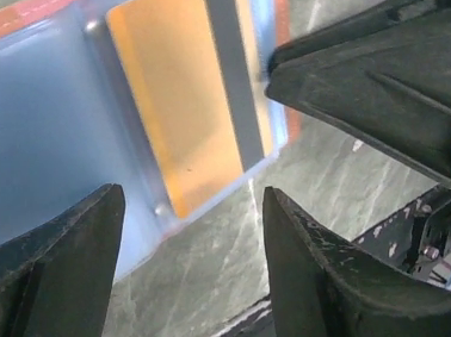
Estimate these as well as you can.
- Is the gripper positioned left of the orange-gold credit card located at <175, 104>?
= no
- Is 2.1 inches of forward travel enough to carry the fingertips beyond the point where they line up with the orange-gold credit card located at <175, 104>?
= yes
